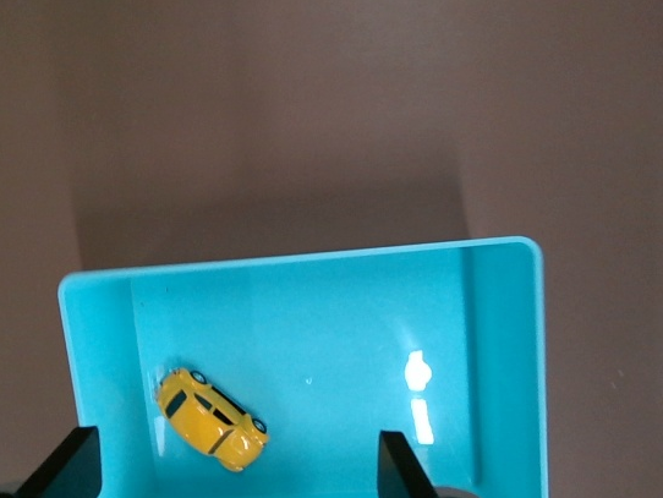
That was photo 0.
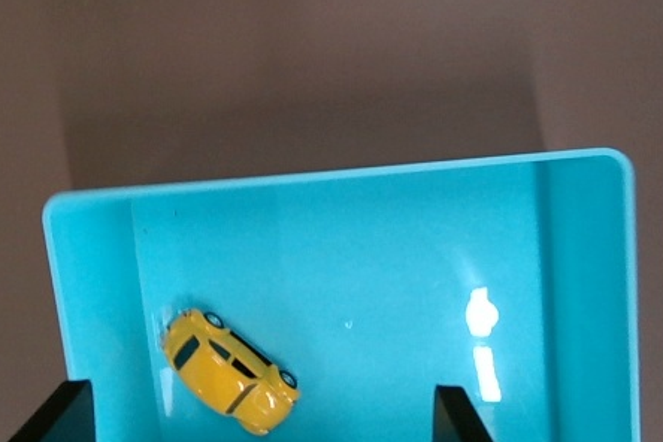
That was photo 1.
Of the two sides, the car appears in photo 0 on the left.
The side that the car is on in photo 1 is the left.
